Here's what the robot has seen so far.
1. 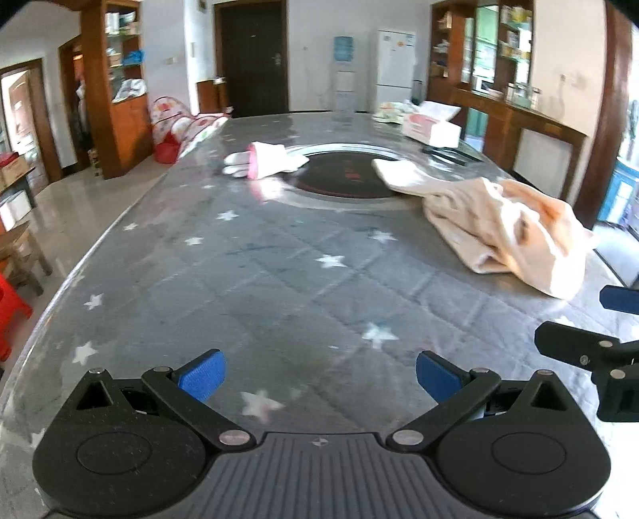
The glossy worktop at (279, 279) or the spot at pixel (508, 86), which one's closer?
the glossy worktop at (279, 279)
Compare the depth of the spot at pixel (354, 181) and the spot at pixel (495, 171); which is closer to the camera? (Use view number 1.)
the spot at pixel (354, 181)
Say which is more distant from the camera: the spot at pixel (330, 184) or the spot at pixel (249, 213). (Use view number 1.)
the spot at pixel (330, 184)
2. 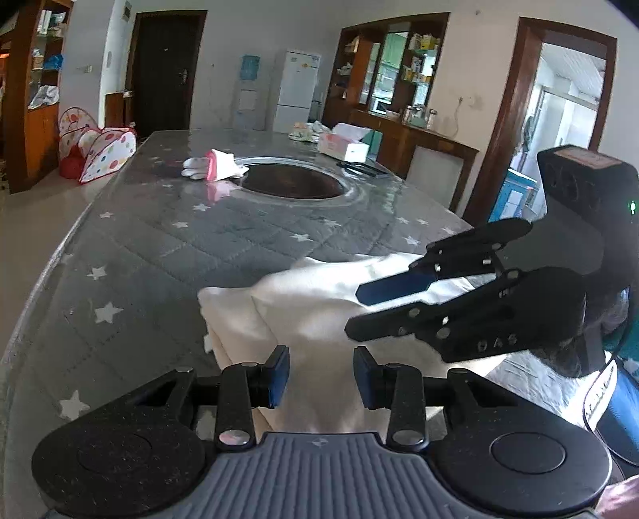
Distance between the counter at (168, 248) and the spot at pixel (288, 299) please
approx. 6.4 inches
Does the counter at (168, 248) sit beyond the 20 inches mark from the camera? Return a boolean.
false
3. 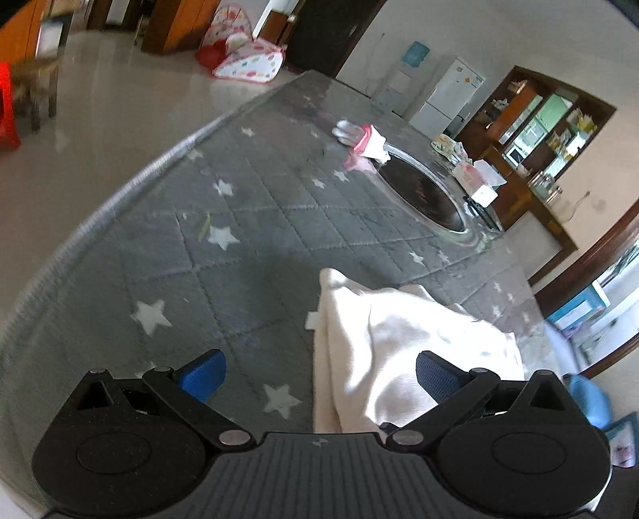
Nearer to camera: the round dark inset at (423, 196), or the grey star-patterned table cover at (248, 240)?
the grey star-patterned table cover
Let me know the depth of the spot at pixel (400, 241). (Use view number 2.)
approx. 15.8 inches
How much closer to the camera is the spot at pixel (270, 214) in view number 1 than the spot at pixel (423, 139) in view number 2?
54.7 inches
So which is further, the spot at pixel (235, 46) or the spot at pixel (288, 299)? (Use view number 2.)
the spot at pixel (235, 46)
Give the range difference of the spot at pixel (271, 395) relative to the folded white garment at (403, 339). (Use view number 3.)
approx. -1.9 inches
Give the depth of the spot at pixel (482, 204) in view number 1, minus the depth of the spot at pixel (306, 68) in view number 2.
-117.1 inches
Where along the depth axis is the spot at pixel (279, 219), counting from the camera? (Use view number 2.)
approx. 15.0 inches
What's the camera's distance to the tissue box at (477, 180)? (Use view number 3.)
approx. 26.4 inches
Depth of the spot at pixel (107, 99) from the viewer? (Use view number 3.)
approx. 52.9 inches
